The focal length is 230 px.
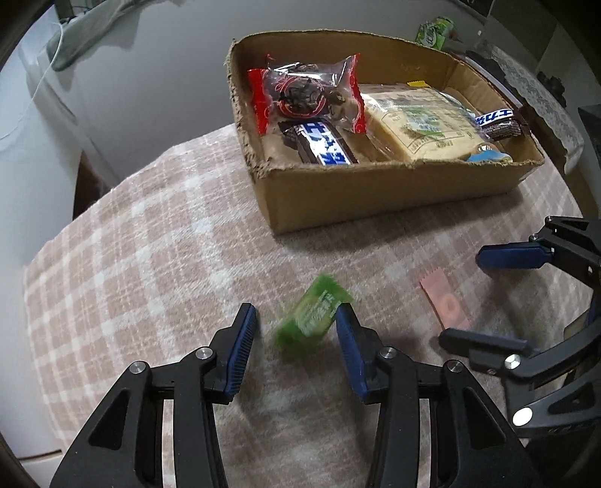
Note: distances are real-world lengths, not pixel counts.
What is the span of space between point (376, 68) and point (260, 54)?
0.121m

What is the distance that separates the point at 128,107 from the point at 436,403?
0.675 meters

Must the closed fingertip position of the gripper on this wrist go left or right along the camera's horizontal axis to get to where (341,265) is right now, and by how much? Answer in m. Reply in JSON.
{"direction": "right", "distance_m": 0.027}

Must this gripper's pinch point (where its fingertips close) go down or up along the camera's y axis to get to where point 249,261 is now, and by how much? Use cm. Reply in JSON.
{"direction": "up", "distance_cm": 2.8}

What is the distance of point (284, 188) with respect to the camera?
0.089 m

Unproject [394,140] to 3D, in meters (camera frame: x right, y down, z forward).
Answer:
(0.061, -0.067, 0.123)

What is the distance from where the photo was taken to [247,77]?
147 millimetres

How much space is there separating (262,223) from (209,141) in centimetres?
9.4

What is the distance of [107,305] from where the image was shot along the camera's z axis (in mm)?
120

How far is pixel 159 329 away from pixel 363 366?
0.387 feet

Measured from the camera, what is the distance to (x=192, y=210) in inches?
5.68

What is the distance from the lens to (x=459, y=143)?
12.6cm

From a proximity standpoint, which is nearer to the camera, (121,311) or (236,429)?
(236,429)

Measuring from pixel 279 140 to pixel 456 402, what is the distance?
0.179 meters

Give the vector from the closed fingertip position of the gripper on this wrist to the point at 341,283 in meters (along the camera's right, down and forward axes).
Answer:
(0.026, -0.015, 0.000)

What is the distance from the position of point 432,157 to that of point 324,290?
0.109 metres

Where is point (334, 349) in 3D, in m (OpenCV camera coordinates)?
(0.021, 0.055, 0.118)

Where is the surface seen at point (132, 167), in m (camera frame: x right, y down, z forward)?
(-0.481, -0.241, 0.524)

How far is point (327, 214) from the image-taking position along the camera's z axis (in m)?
0.121

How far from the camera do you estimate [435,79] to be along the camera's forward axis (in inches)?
7.36

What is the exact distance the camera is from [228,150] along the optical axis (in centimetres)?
16.3

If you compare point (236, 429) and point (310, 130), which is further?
point (310, 130)

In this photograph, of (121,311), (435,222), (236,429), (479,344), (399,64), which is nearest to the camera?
(479,344)

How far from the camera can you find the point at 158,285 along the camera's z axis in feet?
0.417

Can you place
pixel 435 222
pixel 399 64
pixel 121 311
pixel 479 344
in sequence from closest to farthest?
1. pixel 479 344
2. pixel 121 311
3. pixel 435 222
4. pixel 399 64

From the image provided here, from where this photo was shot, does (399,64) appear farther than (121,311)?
Yes

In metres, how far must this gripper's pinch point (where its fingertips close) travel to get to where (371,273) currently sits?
0.050
